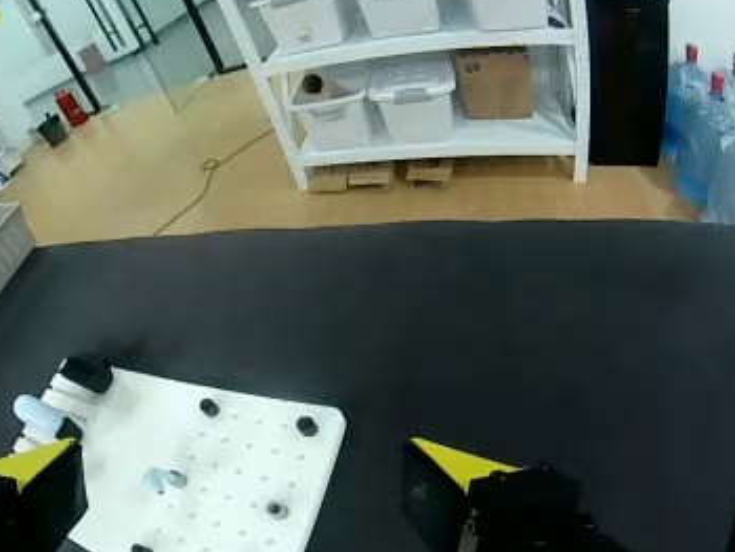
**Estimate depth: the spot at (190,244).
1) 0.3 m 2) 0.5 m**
2

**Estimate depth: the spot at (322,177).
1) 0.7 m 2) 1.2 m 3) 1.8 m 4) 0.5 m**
3

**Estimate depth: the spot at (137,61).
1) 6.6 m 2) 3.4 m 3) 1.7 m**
2

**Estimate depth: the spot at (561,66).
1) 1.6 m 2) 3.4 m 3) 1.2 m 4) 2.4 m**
1

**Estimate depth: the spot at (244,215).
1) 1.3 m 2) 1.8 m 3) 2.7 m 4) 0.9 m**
2

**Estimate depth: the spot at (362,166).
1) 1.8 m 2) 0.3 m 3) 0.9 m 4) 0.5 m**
1

